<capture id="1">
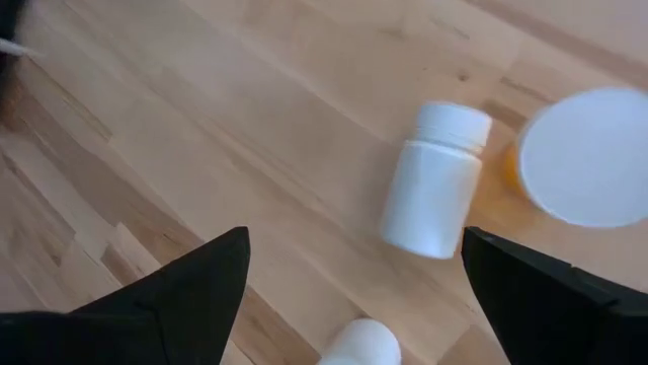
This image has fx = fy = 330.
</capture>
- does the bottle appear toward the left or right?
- right
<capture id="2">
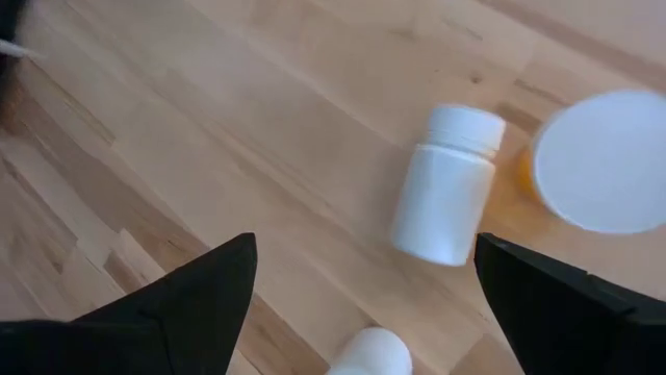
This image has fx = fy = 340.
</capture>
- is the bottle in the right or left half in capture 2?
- right
